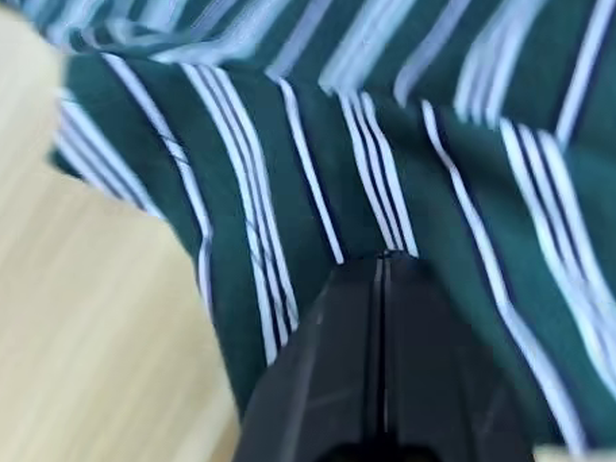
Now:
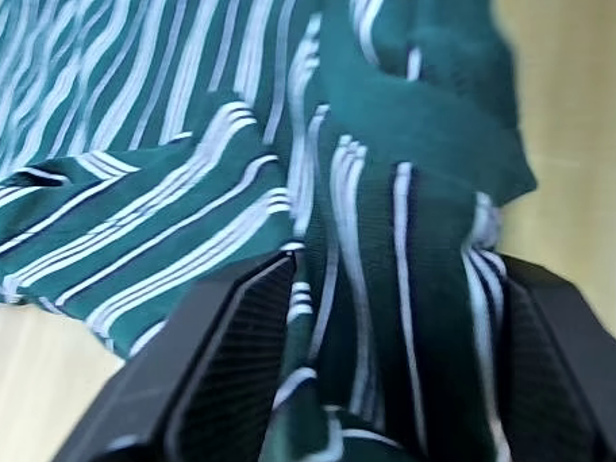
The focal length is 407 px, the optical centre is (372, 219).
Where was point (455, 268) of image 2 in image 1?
moved
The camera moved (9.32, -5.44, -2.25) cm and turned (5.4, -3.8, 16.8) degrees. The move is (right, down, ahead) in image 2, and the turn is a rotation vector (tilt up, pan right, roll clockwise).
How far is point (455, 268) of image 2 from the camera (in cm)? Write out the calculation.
In image 1: it moved, so can't triangulate
Depth by eye: about 8.1 cm
